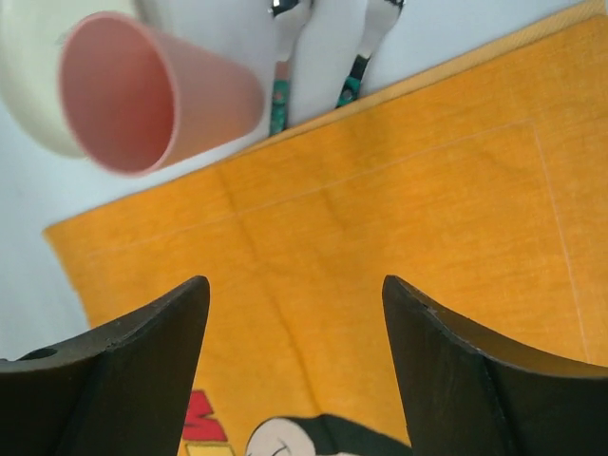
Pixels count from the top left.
- Does the cup come after or before the image centre in a left-to-right scan?
a: before
b: after
- a
- If a grasp were aimed at the exact centre of this view, on which side of the white plate at column 34, row 26 would the gripper close, left or right?
a: left
b: right
- b
- If the image gets a direction arrow showing which way the gripper must move to reach the cup, does it point right or left?
a: right
b: left
- b
